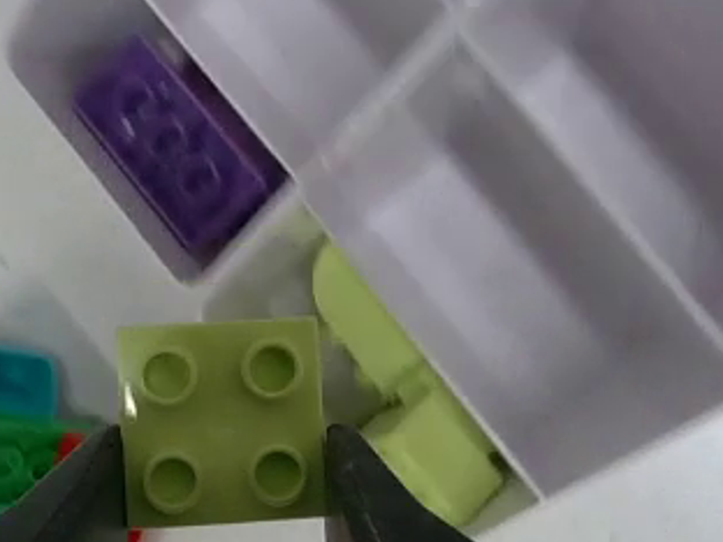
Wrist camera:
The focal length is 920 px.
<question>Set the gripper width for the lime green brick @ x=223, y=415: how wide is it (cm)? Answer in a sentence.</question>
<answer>Edge to edge, the lime green brick @ x=223, y=415 spans 3.1 cm.</answer>
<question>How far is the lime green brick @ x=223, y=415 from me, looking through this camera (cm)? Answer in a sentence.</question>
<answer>The distance between the lens and the lime green brick @ x=223, y=415 is 14.3 cm.</answer>
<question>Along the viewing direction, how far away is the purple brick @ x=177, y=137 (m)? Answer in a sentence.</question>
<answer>The distance between the lens and the purple brick @ x=177, y=137 is 0.281 m.</answer>
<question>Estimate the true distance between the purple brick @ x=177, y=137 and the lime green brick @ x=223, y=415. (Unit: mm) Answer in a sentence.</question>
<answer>Going straight from the purple brick @ x=177, y=137 to the lime green brick @ x=223, y=415 covers 157 mm.</answer>
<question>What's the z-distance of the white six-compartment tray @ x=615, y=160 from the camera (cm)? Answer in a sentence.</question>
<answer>The camera sees the white six-compartment tray @ x=615, y=160 at a depth of 28.4 cm.</answer>
